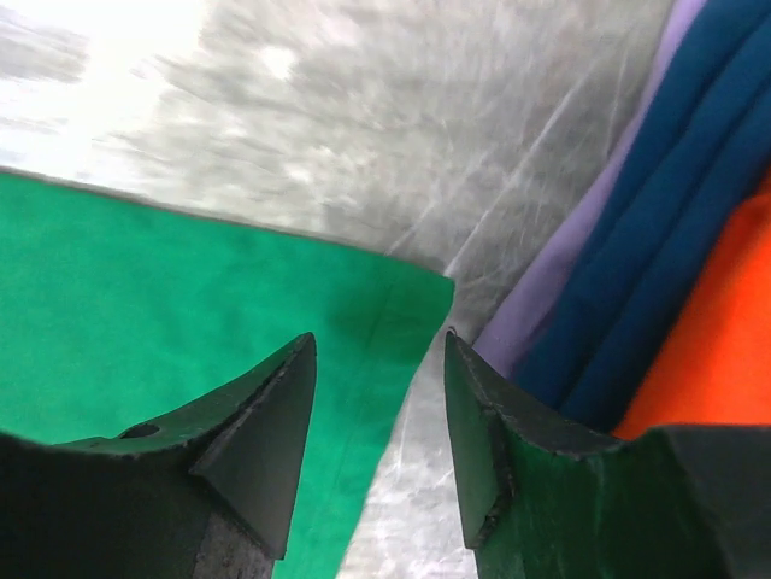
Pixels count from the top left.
**Question:** If the green cloth near (135, 306) had to be moved to sit on the centre marker, should it go right or left? Return JSON.
**Answer:** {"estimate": "right"}

**Question:** Which side of the frame, left or right, is free of the green cloth near (135, 306)? Return JSON.
**Answer:** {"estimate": "right"}

